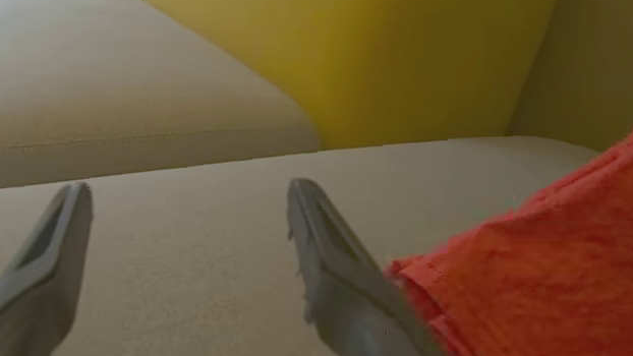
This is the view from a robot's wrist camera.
[INFO] estimated 3D distance, point (191, 245) to point (302, 125): 18 inches
[INFO] point (191, 245) camera range: 13 inches
[INFO] depth to point (547, 282): 11 inches
